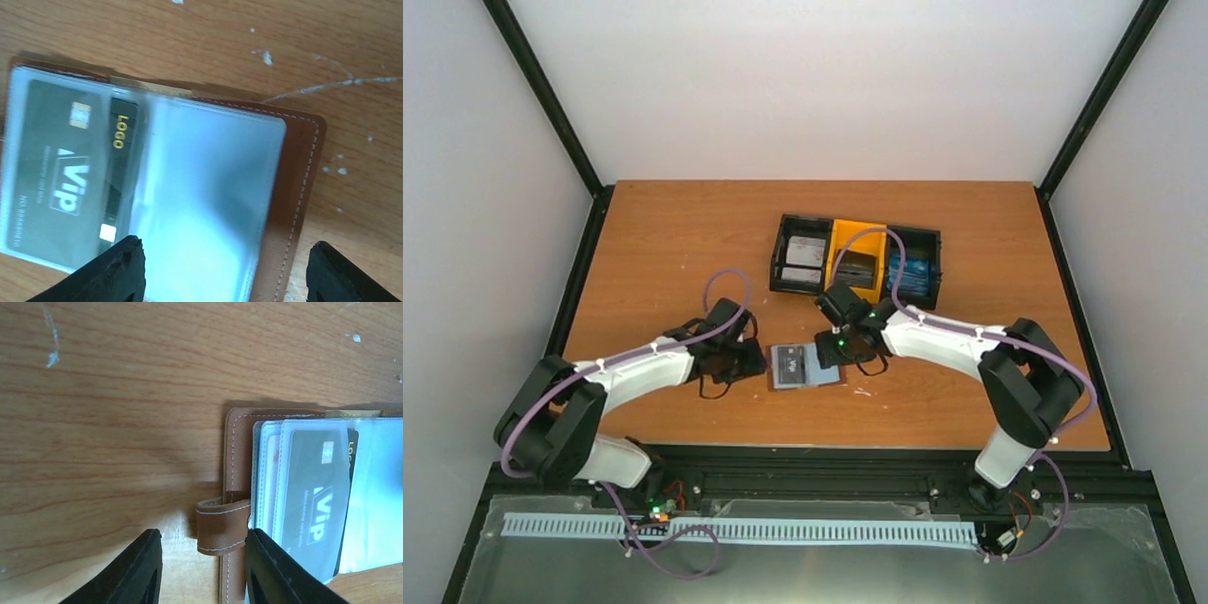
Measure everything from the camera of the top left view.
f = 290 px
With respect to the gripper, is the dark VIP card @ x=57, y=176 located on the left or on the right? Reply in plain English.
=> In the photo, the dark VIP card @ x=57, y=176 is found to the left of the gripper.
Along the approach direction, how far must the gripper still advance to reach the dark VIP card @ x=57, y=176? Reply in plain English.
=> Along the gripper's pointing direction, the dark VIP card @ x=57, y=176 lies ahead of the fingertips by 44 mm.
Is the LOGO card @ x=120, y=150 located at the right of the gripper, in this picture? Write 1 for yes and 0 for no.
=> 0
would 30 mm of forward travel leave the gripper short of the LOGO card @ x=120, y=150
Write 1 for yes and 0 for no.
=> 1
